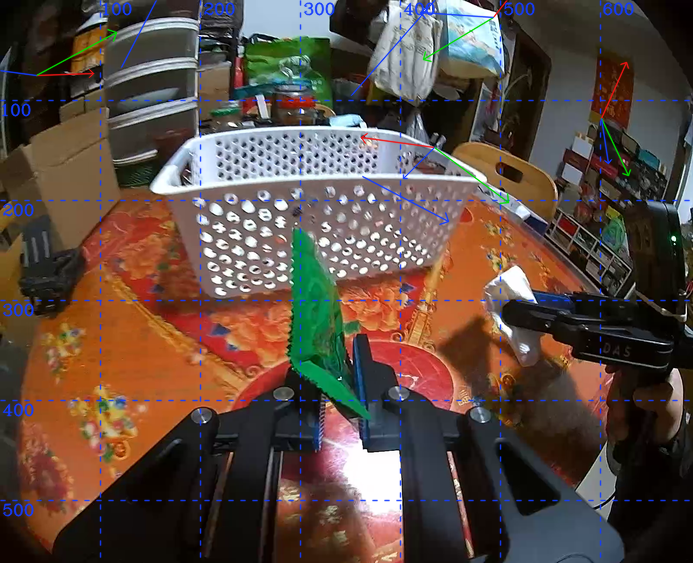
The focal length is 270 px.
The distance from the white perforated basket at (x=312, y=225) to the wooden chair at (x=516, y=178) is 0.83 meters.
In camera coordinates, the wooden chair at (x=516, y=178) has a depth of 0.70 meters.
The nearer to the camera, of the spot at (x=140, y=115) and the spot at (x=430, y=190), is the spot at (x=430, y=190).
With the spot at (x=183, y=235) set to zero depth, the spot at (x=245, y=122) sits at 0.38 meters.
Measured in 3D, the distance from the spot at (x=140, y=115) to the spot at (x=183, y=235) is 0.45 meters.
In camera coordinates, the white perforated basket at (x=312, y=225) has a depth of 0.20 meters.
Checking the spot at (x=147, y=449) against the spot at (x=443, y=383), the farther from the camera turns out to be the spot at (x=443, y=383).
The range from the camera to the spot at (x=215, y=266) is 0.20 meters.
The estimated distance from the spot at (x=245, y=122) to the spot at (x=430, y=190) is 0.55 meters.
